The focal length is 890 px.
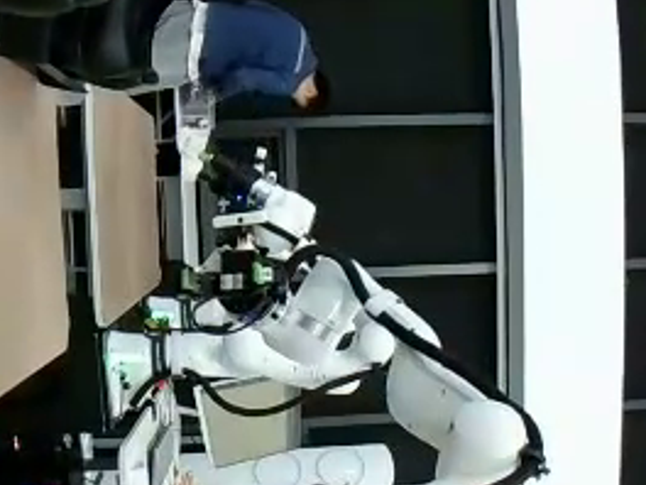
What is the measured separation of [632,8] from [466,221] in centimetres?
160.7

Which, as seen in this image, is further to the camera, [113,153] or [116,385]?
[113,153]

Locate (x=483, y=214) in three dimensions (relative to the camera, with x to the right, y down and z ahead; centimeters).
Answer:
(91.2, -16.9, 501.4)

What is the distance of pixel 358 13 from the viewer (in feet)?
16.281

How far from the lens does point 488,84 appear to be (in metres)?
4.997

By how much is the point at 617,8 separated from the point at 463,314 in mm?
2005

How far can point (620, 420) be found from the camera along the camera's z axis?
478.4 cm

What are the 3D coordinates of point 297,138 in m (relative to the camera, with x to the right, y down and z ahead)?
(-0.144, -0.586, 4.960)

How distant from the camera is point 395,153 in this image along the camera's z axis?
4.990 meters

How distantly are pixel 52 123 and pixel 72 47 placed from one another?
25.7 centimetres

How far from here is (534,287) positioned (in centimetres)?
475.4

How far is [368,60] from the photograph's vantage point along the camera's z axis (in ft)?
16.317

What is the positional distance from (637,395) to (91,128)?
383.7cm

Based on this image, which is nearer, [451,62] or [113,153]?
[113,153]

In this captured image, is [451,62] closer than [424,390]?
No

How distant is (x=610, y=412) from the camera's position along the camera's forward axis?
4.758 meters

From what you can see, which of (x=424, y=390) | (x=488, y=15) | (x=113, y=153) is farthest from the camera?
(x=488, y=15)

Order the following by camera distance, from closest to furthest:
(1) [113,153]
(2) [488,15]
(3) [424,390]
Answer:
(3) [424,390], (1) [113,153], (2) [488,15]

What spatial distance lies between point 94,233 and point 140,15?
1.206 metres

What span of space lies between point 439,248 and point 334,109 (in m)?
0.986

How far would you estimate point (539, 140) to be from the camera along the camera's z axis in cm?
472.8

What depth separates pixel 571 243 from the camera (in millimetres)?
4752

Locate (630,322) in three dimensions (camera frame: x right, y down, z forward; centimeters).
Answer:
(175.2, 42.9, 484.5)
